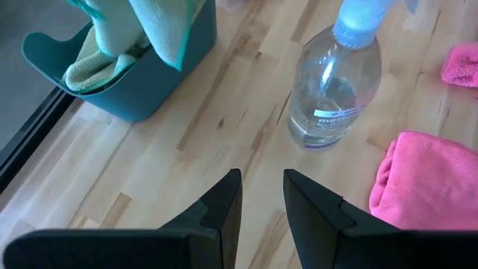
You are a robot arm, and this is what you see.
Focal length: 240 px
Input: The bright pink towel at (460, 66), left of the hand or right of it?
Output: right
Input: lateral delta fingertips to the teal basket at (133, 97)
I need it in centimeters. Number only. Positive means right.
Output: -16.3
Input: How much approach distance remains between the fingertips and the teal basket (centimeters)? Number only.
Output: 24.2
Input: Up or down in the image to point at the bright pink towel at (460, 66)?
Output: up
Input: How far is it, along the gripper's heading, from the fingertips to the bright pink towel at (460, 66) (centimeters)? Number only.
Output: 27.4
